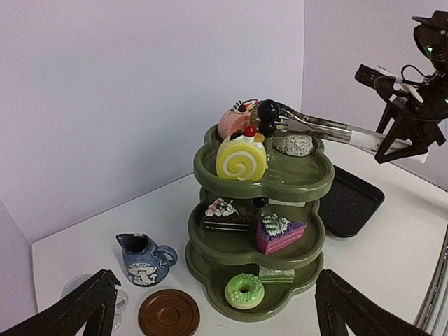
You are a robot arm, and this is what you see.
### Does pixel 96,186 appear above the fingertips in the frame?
yes

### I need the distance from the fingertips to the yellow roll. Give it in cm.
18.3

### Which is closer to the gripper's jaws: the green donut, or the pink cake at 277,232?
pink cake

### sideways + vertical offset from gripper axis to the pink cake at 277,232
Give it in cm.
8.2 right, then 12.8 down

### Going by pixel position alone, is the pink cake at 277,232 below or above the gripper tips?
above

